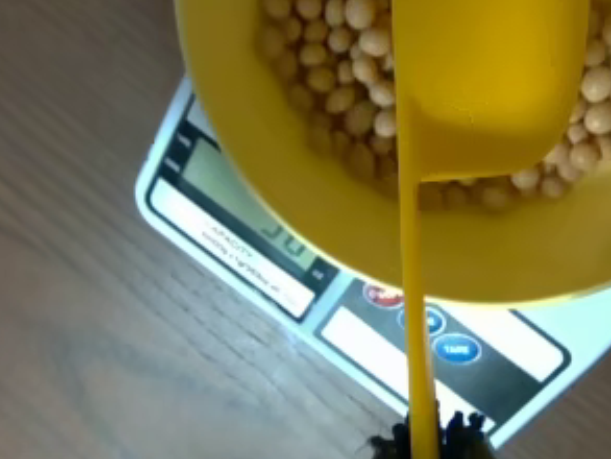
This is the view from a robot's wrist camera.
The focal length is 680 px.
Input: What is the depth value of the bowl @ 601,253?
(A) 13.1 cm
(B) 8.3 cm
Output: (A) 13.1 cm
Input: Which is the far one, point 318,40 or point 126,222?
(A) point 126,222
(B) point 318,40
Output: (A) point 126,222
Input: Which is closer to where the photo was taken from, point 474,286 or point 134,55?
(A) point 474,286
(B) point 134,55
Output: (A) point 474,286
Input: please estimate depth for point 230,23
(A) 31.1 cm
(B) 15.1 cm
Output: (B) 15.1 cm
Input: What is the depth value of point 368,266?
(A) 66.9 cm
(B) 40.1 cm
(C) 24.0 cm
(D) 14.4 cm
Output: (D) 14.4 cm
Input: Estimate depth: point 180,403.
(A) 15.9 cm
(B) 28.4 cm
Output: (B) 28.4 cm
